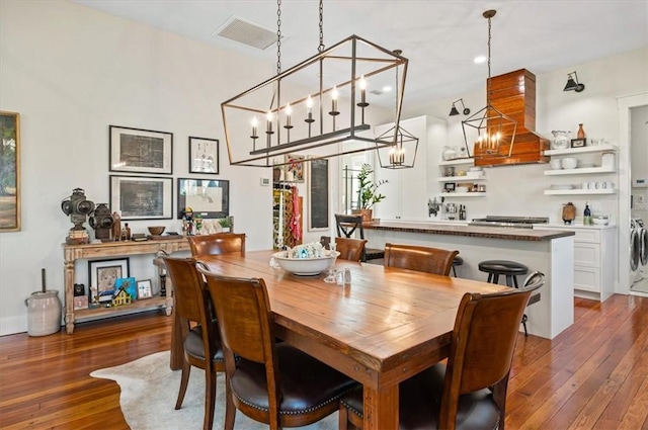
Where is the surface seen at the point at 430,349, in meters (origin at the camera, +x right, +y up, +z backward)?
(0.35, -0.44, -1.17)

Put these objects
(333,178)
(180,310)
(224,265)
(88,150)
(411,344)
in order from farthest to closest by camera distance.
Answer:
(333,178)
(88,150)
(224,265)
(180,310)
(411,344)

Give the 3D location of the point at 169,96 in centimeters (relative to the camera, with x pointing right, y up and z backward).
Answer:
(-186, 143, -432)

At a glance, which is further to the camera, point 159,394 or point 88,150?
point 88,150

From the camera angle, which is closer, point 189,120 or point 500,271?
point 500,271

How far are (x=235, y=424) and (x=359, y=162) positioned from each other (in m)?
6.18

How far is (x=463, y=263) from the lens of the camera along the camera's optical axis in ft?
12.2

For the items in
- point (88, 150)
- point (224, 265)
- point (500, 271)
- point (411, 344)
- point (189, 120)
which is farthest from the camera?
point (189, 120)

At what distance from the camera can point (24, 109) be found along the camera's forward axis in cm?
344

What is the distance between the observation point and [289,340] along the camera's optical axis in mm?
1483

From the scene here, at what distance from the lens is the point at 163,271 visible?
13.6 feet

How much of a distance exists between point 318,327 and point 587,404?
2026mm

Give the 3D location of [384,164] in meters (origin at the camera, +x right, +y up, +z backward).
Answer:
(1.20, 1.01, -7.16)

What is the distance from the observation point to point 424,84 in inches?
238

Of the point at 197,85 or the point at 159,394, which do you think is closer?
the point at 159,394

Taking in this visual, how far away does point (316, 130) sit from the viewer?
20.2ft

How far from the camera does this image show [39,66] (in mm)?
3512

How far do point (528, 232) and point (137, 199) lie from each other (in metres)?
4.13

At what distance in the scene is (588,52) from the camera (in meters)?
4.76

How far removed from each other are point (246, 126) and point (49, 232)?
2644 millimetres

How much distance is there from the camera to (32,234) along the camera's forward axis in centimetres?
349

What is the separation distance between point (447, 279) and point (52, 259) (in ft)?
12.3

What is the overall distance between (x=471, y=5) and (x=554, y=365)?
340 centimetres
